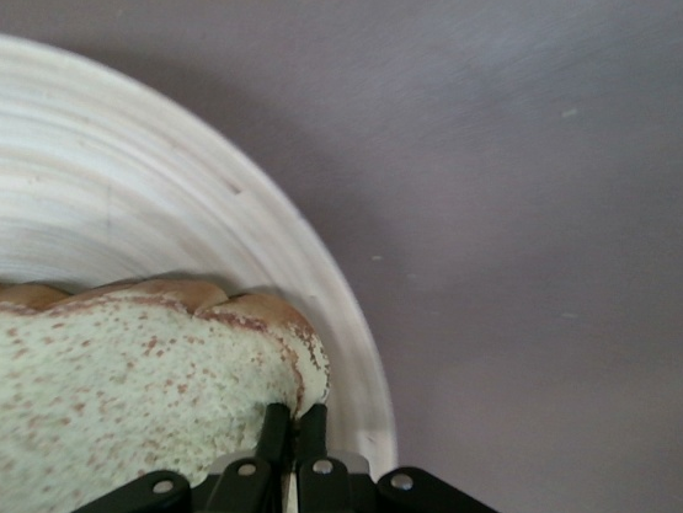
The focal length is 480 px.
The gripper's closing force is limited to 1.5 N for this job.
Estimate the camera's range to the spot at [270, 364]. [cm]
15.6 centimeters
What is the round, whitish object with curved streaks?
A plate
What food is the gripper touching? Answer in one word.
Bread
I want to know how far the bread seen at [116, 390] is from the camera. [cm]
16.2 centimeters
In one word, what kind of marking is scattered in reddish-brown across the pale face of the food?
Specks
Estimate the distance between the camera and the spot at [348, 42]. [cm]
18.2 centimeters
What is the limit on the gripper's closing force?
The gripper's closing force is limited to 1.5 N.
Find the distance between the plate seen at [79, 192] and the camera. [cm]
15.8 centimeters
